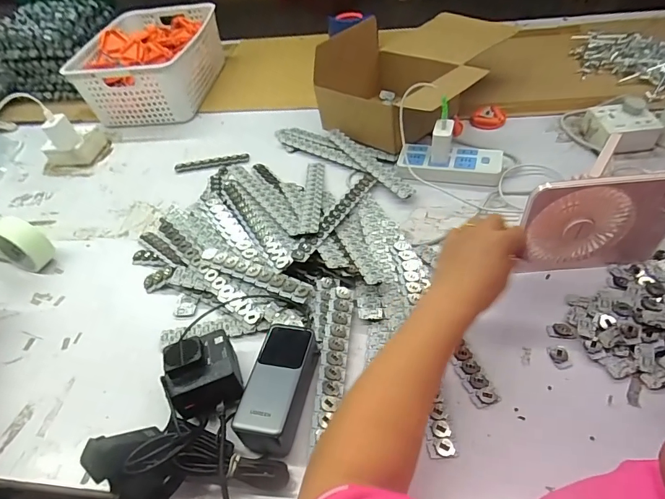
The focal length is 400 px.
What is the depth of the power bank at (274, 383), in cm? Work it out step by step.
Edges: (294, 326), (256, 454)
True span ≈ 14.3 cm
Span in pixels = √((294 − 256)² + (454 − 326)²) = 134 px
Depth = focal length × true span ÷ span in pixels = 400 × 14.3 ÷ 134 = 42.7 cm
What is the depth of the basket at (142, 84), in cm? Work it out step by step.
Edges: (59, 70), (222, 69)
True span ≈ 39.0 cm
Span in pixels = √((222 − 59)² + (70 − 69)²) = 163 px
Depth = focal length × true span ÷ span in pixels = 400 × 39.0 ÷ 163 = 95.7 cm
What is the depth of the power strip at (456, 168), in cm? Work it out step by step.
Edges: (396, 161), (502, 168)
True span ≈ 17.8 cm
Span in pixels = √((502 − 396)² + (168 − 161)²) = 106 px
Depth = focal length × true span ÷ span in pixels = 400 × 17.8 ÷ 106 = 67.2 cm
